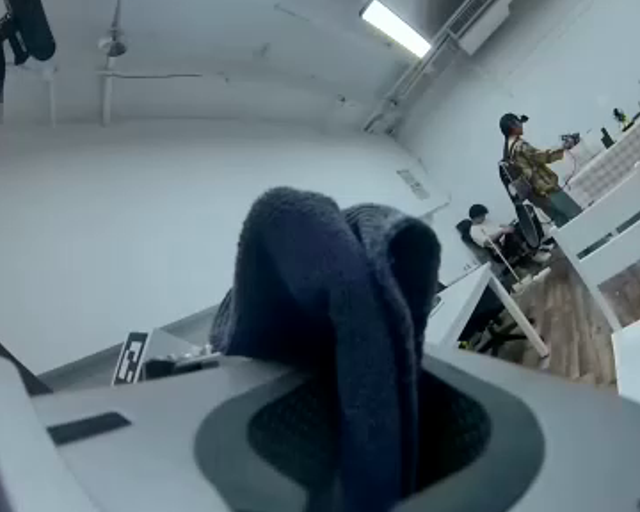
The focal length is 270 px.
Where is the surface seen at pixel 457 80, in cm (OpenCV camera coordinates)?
(192.0, -254.3, 303.0)

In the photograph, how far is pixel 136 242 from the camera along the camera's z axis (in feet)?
4.857

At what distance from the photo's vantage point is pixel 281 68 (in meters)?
2.255

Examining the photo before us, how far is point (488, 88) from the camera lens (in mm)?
2770

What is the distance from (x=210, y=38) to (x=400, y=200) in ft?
8.433

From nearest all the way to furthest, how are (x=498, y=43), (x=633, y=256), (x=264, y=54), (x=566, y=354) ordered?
(x=633, y=256) → (x=566, y=354) → (x=264, y=54) → (x=498, y=43)

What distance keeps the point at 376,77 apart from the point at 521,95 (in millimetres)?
2023

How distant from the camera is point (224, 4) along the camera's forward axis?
1513mm

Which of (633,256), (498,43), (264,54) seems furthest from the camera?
(498,43)

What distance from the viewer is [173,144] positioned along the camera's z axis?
6.298 ft

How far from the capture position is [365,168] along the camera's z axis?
121.13 inches

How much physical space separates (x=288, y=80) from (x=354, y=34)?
0.887 m

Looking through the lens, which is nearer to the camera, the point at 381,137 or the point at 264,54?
the point at 264,54

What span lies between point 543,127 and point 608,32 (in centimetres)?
158.9

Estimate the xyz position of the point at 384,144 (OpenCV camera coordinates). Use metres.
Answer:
(0.930, -1.662, 3.711)

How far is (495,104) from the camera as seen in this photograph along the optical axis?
2785mm

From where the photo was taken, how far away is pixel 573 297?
4.989ft

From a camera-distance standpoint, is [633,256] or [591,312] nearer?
[633,256]

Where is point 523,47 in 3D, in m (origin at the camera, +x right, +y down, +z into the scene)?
(2.581, -2.741, 2.209)

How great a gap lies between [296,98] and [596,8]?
13.203ft

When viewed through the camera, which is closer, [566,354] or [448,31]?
[566,354]

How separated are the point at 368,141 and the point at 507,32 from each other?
2.570m

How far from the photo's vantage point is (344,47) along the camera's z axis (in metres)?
2.327
